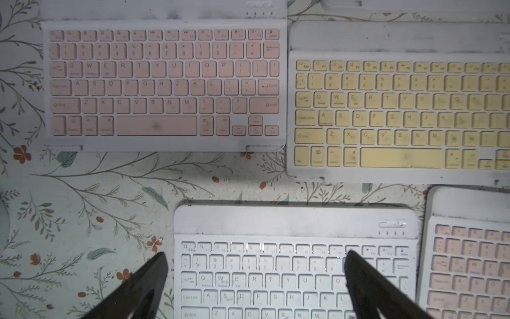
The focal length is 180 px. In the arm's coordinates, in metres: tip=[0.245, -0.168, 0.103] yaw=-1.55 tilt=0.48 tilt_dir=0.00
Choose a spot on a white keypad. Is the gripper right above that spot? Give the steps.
White keypad: at (296, 276)
Spot straight below the gripper: (253, 212)
Offset right in the picture ≈ 0.044 m
Offset up in the picture ≈ -0.063 m
Picture right, in the arm's axes = (cos(yaw), sin(yaw)) = (cos(-1.55), sin(-1.55)) = (0.021, -1.000)
Picture up, in the arm's axes = (-sin(yaw), cos(yaw)) = (1.000, 0.021)
Move = offset right × picture right + offset up × picture up = 0.044 × (0.021, -1.000) + (-0.063) × (1.000, 0.021) = (-0.062, -0.045) m
New position = tip + move = (0.245, -0.168) + (-0.062, -0.045) = (0.183, -0.213) m
Length of the move = √((-0.062)² + (-0.045)²) = 0.077 m
Lined up (within 0.02 m)? 0.077 ≥ 0.02, so no
